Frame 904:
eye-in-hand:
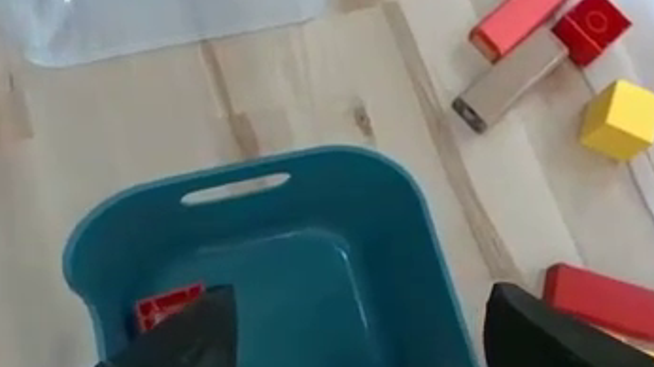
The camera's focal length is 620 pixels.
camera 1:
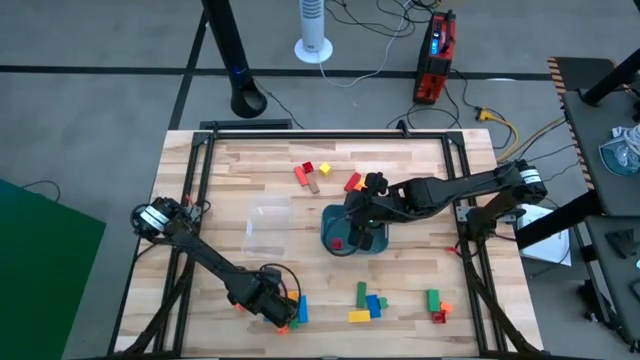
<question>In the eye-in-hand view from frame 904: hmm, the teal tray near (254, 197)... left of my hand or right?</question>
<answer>left</answer>
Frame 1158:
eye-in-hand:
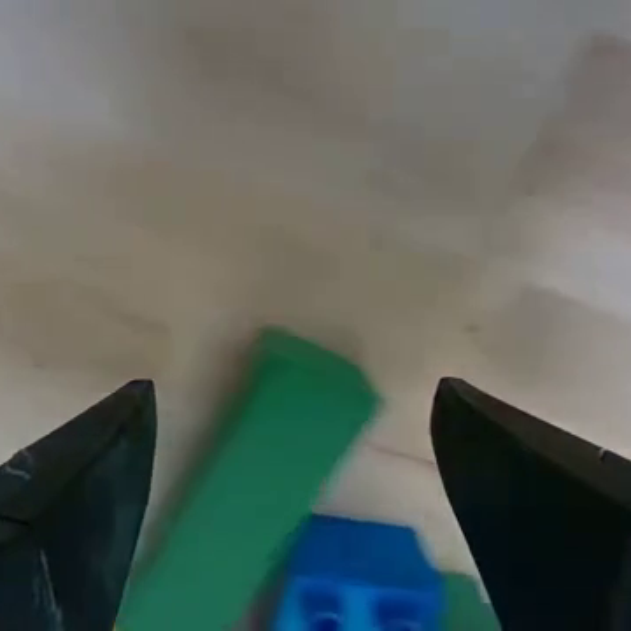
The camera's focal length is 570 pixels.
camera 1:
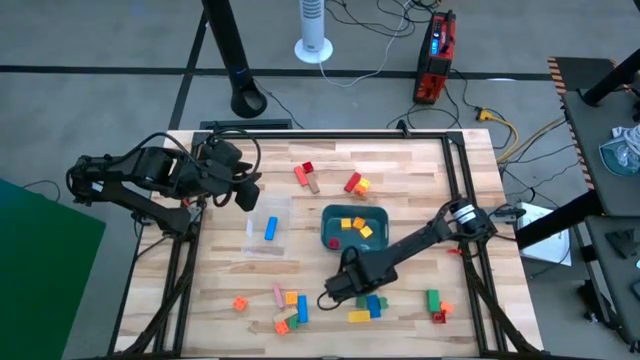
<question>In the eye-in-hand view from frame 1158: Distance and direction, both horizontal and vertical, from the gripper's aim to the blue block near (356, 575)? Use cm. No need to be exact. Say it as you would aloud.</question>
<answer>one centimetre right, four centimetres down</answer>
